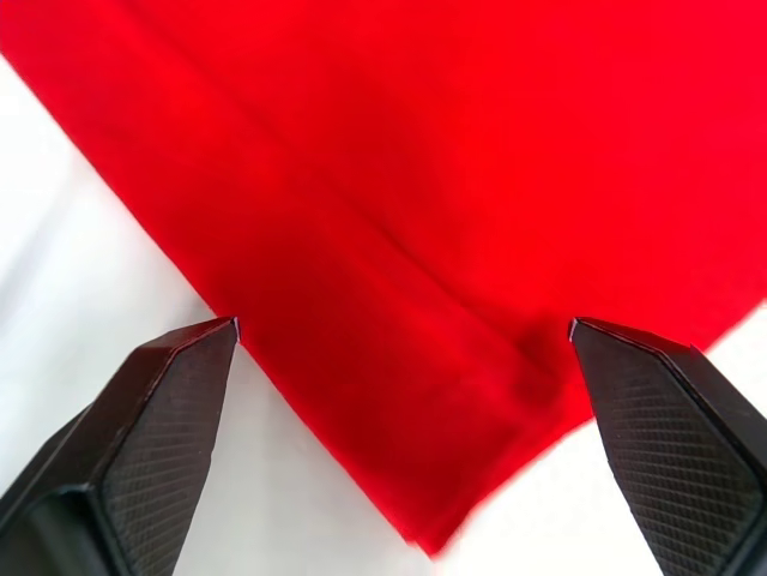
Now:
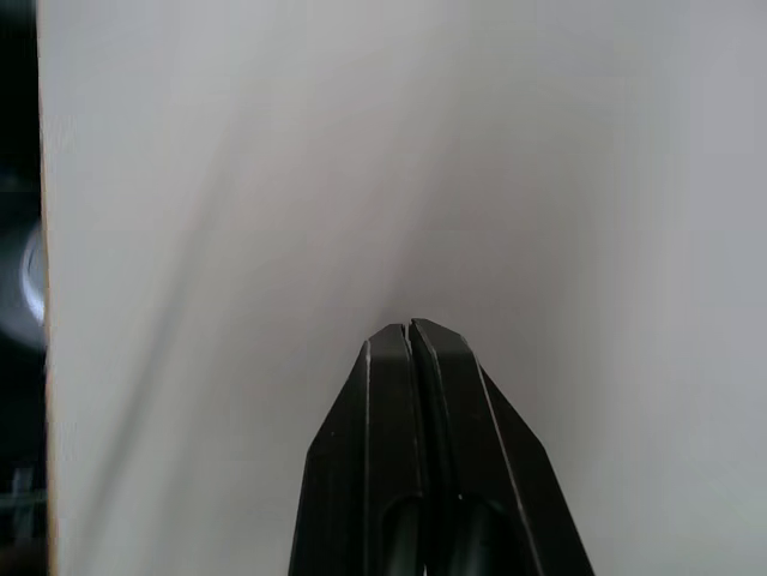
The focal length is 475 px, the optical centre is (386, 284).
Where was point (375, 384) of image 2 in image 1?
on the gripper
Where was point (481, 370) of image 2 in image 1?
on the gripper
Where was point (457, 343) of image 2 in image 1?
on the gripper
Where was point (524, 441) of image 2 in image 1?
on the gripper
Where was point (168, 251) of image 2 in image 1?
out of view
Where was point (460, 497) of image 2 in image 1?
on the gripper
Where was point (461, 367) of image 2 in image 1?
on the gripper
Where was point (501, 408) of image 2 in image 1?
on the gripper
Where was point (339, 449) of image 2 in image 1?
on the gripper
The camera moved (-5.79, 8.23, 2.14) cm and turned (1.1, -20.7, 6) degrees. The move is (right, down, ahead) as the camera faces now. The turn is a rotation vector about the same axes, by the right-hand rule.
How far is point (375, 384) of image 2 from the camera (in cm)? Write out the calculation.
In image 1: it moves with the camera, so can't triangulate
Depth by eye ≈ 6.9 cm
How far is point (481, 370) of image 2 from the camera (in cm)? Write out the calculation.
In image 1: it moves with the camera, so can't triangulate
Depth by eye ≈ 7.2 cm
